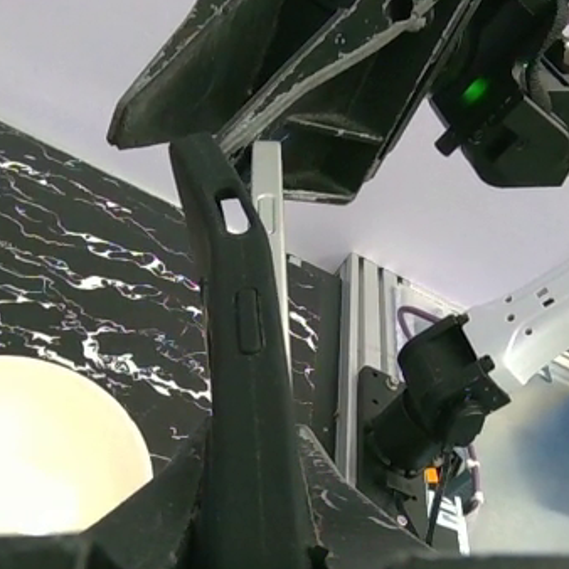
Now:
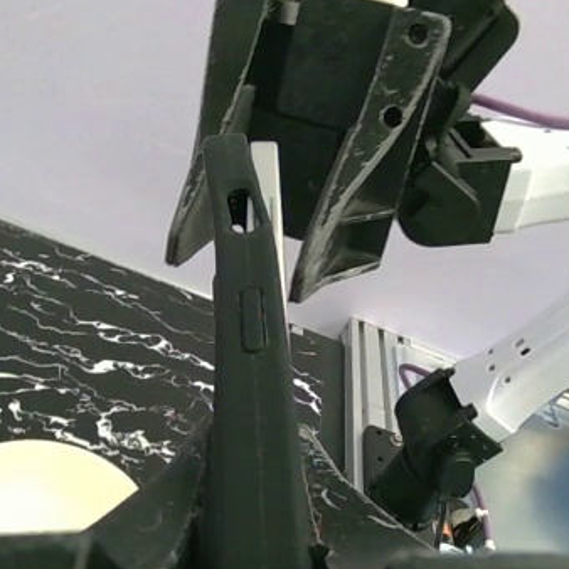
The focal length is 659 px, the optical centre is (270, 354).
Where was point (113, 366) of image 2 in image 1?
[102, 283]
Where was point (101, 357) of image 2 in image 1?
[90, 272]
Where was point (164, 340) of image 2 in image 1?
[156, 260]
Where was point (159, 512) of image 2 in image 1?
on the gripper
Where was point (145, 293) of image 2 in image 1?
[139, 208]
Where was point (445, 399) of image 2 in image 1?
[458, 349]
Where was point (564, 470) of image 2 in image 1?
[553, 426]
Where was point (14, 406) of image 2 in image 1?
out of view
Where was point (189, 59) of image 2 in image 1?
out of view
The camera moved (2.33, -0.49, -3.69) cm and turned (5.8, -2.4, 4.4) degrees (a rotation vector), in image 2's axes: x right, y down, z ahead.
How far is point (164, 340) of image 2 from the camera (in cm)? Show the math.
In image 1: (156, 260)
Lens distortion: small
With the camera's turn undone = (156, 260) rotated by (-5.8, 2.4, -4.4) degrees = (181, 335)
Parallax in x = 181 - 164 = 17 px
Pixels from centre = 181 - 270 = -89 px
Depth = (focal length × move right - pixels from centre × move ahead) / parallax = (659 × 2.33 - (-89) × (-3.69)) / 17 = (1535.47 - 328.41) / 17 = 1207.06 / 17 = 71.0 cm
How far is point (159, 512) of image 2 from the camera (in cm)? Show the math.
In image 1: it moves with the camera, so can't triangulate
Estimated depth ≈ 9.1 cm
